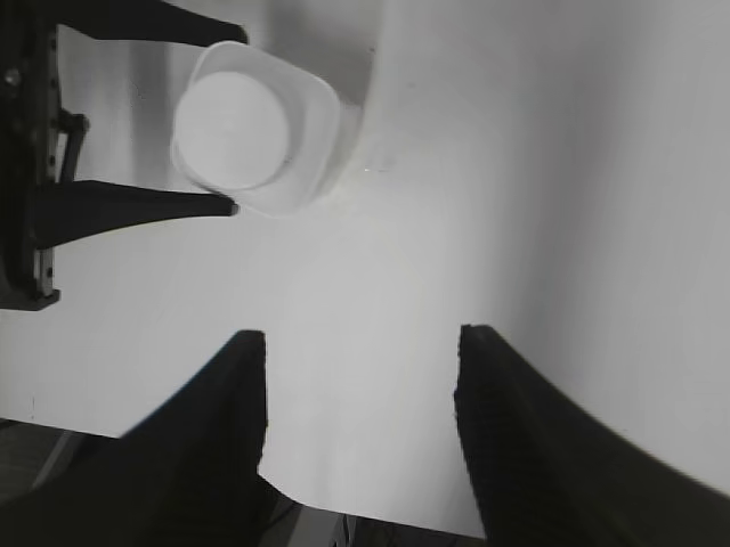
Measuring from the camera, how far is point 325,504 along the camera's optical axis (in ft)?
1.155

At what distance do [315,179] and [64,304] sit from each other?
0.710 ft

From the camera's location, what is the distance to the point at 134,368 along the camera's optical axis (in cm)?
34.5

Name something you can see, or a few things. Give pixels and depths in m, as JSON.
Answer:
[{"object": "bottle", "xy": [315, 125], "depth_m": 0.203}]

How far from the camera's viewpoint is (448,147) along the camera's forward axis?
297mm

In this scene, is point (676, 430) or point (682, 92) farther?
point (676, 430)

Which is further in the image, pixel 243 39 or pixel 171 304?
pixel 171 304

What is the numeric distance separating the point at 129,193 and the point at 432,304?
0.172m

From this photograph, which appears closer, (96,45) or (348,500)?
(96,45)

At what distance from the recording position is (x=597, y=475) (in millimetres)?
68

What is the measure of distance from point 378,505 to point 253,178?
24.7cm

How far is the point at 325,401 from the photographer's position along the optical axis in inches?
13.27

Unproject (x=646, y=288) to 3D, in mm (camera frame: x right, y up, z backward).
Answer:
(149, -19, -301)

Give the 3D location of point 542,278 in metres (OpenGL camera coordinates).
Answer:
(0.095, -0.014, -0.306)

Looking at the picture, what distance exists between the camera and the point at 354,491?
1.142 feet

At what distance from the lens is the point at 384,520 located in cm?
35.1

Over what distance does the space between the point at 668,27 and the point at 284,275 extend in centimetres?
23.4

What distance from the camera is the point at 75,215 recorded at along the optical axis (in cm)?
20.6
